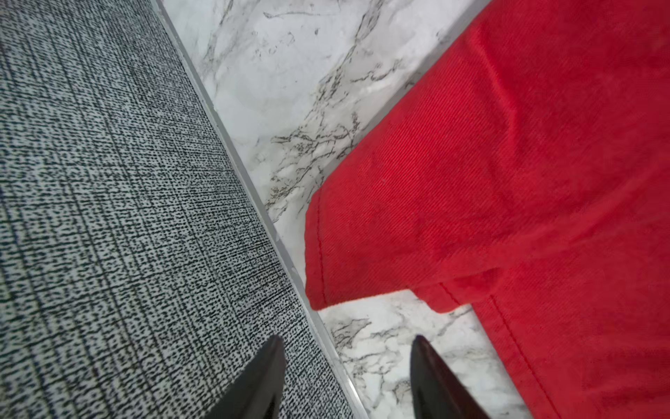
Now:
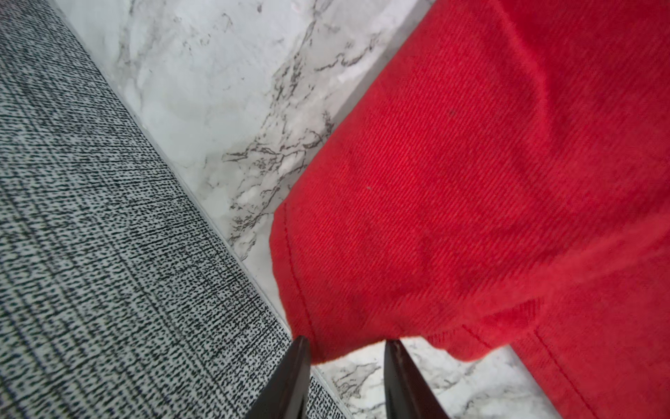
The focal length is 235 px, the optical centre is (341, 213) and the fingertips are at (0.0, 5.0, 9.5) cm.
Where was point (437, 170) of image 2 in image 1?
[434, 171]
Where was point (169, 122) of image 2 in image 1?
[235, 108]
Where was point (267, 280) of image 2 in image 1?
[293, 241]
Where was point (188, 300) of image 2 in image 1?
[225, 252]
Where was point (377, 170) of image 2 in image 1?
[391, 168]
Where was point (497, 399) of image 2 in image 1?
[461, 359]
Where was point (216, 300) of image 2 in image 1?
[246, 257]
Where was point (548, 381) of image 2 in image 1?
[500, 343]
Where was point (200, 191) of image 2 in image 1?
[250, 164]
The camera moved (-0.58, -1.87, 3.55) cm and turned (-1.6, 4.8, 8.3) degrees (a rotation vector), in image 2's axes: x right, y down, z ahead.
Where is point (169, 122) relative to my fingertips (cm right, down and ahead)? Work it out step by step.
Match in image 1: (235, 108)
Lens distortion: small
Without the rotation = (235, 108) rotated by (1.6, -4.8, -8.3) degrees = (193, 114)
Shift in x = 193 - 169 = 24 px
Pixels from centre = 193 - 341 = -148 px
Depth = (focal length * move right - pixels from centre * move ahead) / shift = (235 * (-0.58) - (-148) * 3.55) / 24 = (-136.3 - (-525.4)) / 24 = 389.1 / 24 = 16.2 cm
Right of the camera: about -12.0 cm
Down from the camera: about -5.9 cm
Offset = (right, down, depth) - fingertips = (-12.0, -5.9, 16.2) - (0.0, 5.0, 9.5) = (-12.0, -10.9, 6.7) cm
Between the fingers? no
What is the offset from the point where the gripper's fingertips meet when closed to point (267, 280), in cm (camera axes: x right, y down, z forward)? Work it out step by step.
Match in image 1: (293, 241)
Lens distortion: small
Without the rotation = (293, 241) rotated by (1.6, -4.8, -8.3) degrees = (277, 243)
Shift in y = 243 - 280 = -37 px
Pixels from centre = 243 - 213 = 30 px
Depth = (focal length * move down - pixels from centre * move ahead) / shift = (235 * (-1.87) - 30 * 3.55) / (-37) = (-439.45 - 106.5) / (-37) = -545.95 / (-37) = 14.8 cm
Right of the camera: about -4.7 cm
Down from the camera: about 4.0 cm
Offset = (right, down, depth) - fingertips = (-4.7, 4.0, 14.8) - (0.0, 5.0, 9.5) = (-4.7, -1.0, 5.3) cm
Between the fingers? no
